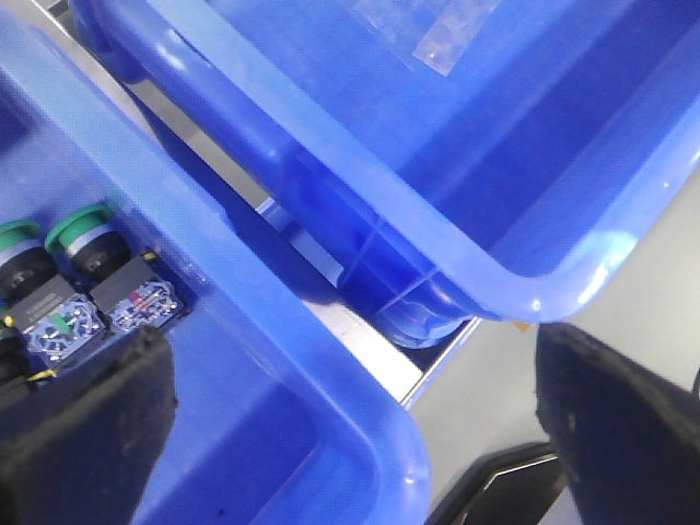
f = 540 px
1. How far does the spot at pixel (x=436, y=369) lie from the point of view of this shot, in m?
0.318 metres
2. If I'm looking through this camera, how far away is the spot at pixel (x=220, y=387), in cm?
30.6 centimetres
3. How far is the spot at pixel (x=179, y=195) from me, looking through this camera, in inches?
6.7 inches
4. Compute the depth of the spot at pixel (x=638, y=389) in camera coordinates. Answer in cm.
7.9 centimetres
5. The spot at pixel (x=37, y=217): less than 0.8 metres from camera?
Yep
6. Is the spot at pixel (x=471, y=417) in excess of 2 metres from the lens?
Nope
